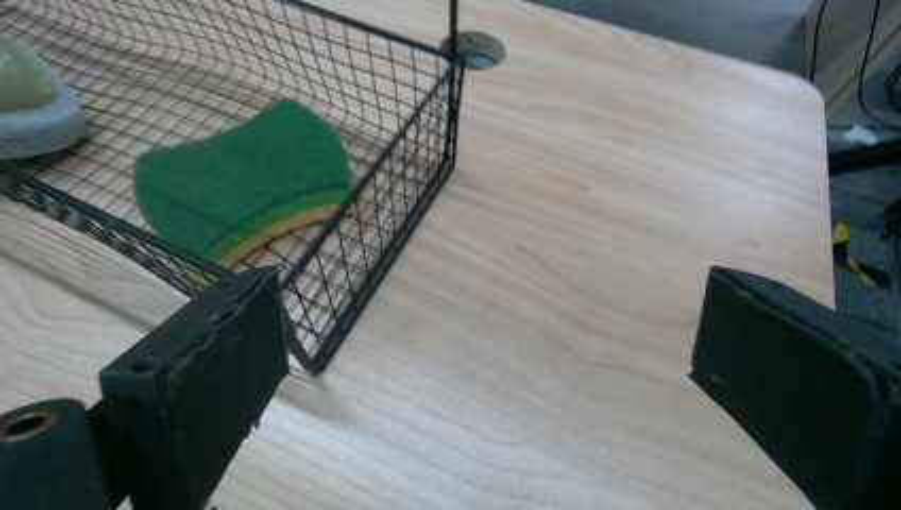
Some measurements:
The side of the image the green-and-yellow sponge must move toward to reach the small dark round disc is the right.
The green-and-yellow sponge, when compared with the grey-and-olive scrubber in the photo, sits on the right.
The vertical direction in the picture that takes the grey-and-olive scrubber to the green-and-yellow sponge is down.
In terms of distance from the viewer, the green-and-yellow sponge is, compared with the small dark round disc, closer.
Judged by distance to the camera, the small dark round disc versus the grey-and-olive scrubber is farther.
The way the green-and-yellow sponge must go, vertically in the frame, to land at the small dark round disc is up.
